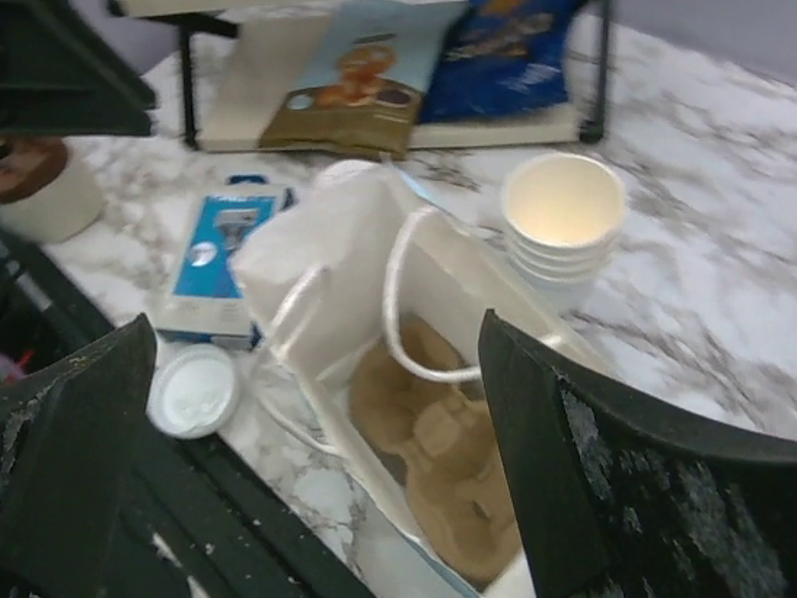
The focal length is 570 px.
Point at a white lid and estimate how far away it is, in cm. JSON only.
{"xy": [197, 388], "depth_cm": 57.3}
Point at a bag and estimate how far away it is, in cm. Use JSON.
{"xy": [366, 254], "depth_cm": 39.2}
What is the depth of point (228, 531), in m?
0.505
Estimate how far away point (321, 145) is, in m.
0.672
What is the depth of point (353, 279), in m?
0.400
